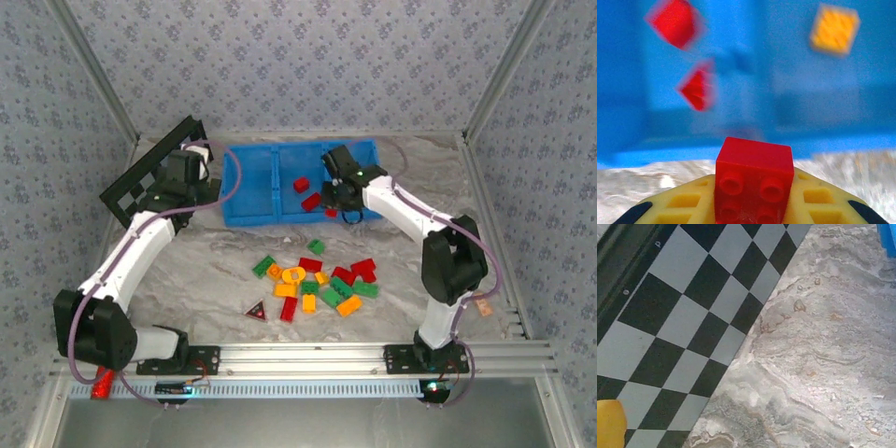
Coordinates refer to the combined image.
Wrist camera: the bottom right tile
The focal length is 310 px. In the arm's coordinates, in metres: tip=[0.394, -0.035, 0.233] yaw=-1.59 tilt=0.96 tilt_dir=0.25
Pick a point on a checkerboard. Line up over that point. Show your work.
Checkerboard: at (697, 283)
Where the gripper would land: (862, 441)
Offset right in the image ≈ -0.106 m
Offset up in the image ≈ 0.118 m
Image right, in the arm's axes = (cos(yaw), sin(yaw)) = (cos(-1.59), sin(-1.59)) = (-0.019, -1.000)
Image up, in the arm's axes = (-sin(yaw), cos(yaw)) = (1.000, -0.019)
Move = offset right · image right + offset up · image up = -0.106 · (-0.019, -1.000) + 0.118 · (1.000, -0.019) = (0.120, 0.104) m
Goal = tip + move = (0.394, -0.035) + (0.120, 0.104) = (0.514, 0.069) m
Distance to move = √(0.120² + 0.104²) = 0.159 m
Already lined up (within 0.02 m)? 0.159 ≥ 0.02, so no
